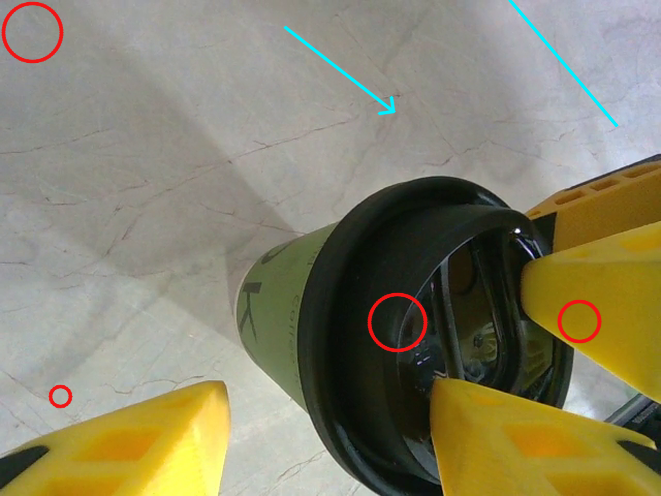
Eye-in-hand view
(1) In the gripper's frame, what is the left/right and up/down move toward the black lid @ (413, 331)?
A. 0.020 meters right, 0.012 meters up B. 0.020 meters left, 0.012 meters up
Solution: A
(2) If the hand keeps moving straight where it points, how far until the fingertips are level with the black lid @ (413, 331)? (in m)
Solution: 0.010 meters
